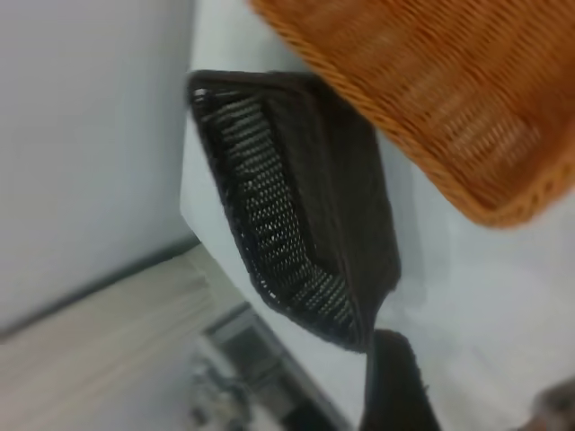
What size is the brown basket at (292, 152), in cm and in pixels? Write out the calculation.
Actual span ≈ 26.8 cm
Edges: (266, 73), (358, 349)
Apparent span = √((358 - 266)² + (349 - 73)²) = 291 px
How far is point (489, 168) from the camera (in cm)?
35.9
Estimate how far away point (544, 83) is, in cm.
35.3
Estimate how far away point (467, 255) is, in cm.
49.5
